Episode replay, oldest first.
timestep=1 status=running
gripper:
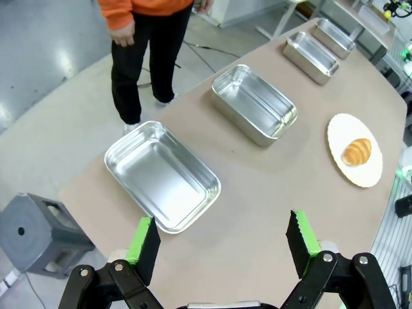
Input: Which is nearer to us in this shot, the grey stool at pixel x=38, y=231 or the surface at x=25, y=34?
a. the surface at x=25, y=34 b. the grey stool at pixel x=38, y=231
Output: b
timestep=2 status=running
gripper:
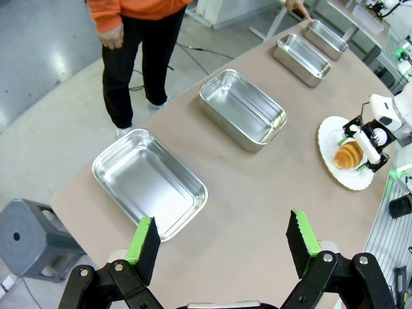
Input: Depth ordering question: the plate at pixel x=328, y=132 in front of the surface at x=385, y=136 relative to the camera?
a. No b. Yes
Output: a
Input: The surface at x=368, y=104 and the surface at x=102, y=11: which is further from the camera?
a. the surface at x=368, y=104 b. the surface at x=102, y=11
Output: a
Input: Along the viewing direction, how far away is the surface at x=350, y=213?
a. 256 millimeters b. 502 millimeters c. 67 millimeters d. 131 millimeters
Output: b
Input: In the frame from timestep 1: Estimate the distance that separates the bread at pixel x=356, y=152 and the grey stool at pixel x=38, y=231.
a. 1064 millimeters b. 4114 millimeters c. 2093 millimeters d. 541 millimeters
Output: a
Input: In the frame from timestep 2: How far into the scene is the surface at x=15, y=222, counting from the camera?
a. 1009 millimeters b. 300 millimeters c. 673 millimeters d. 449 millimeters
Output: c
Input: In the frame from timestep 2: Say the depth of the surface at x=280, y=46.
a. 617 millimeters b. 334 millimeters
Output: a
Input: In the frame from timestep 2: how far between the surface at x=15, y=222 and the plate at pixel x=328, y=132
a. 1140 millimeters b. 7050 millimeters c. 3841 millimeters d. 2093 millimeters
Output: a
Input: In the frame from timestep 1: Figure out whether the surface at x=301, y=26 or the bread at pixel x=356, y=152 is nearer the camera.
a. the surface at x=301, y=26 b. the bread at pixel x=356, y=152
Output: b
